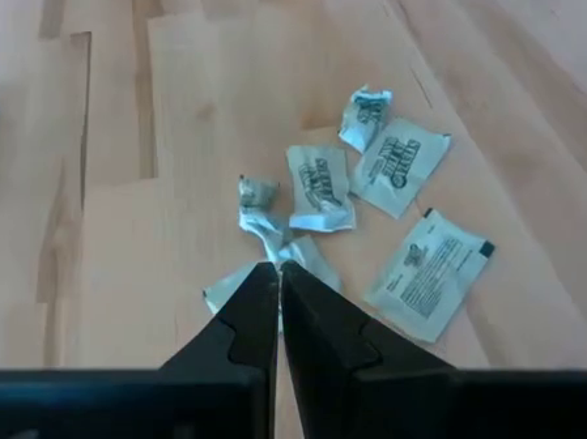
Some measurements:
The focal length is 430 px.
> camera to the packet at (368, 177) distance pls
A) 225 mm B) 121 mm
A) 225 mm
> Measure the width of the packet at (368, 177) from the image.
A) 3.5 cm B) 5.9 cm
A) 3.5 cm
